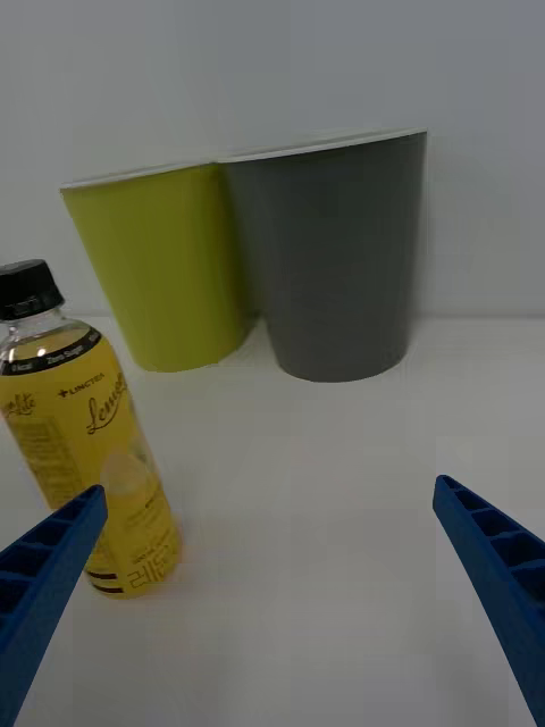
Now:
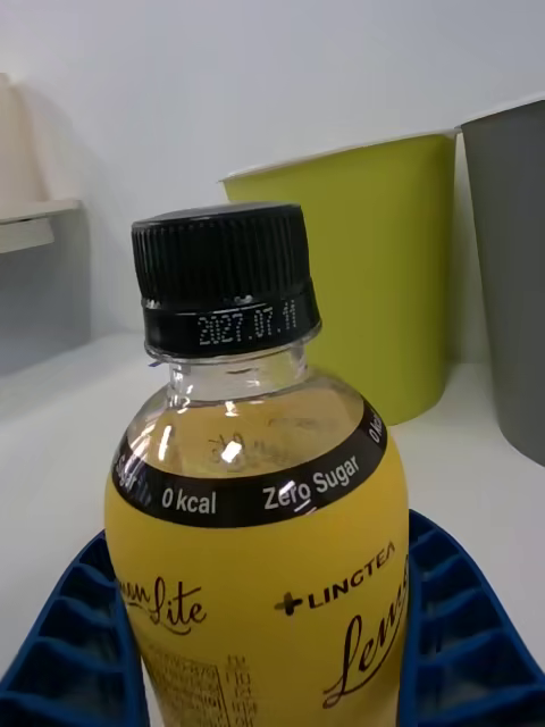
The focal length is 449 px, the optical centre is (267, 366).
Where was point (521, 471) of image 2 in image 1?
[280, 382]
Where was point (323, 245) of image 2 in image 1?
[139, 239]
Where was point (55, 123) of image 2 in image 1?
out of view
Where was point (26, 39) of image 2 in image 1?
out of view
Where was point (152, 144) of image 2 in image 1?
out of view
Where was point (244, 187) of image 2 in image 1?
[76, 196]
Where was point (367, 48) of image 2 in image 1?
[168, 79]
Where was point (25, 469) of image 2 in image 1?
out of view
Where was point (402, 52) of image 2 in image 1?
[194, 87]
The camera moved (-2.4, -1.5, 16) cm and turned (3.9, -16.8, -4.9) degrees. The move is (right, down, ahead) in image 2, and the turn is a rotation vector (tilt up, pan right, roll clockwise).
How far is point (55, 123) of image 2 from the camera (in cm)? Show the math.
Match in image 1: out of view, so can't triangulate
Depth ≈ 78.2 cm
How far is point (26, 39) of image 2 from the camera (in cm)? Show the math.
Match in image 1: out of view, so can't triangulate
Depth ≈ 74.1 cm
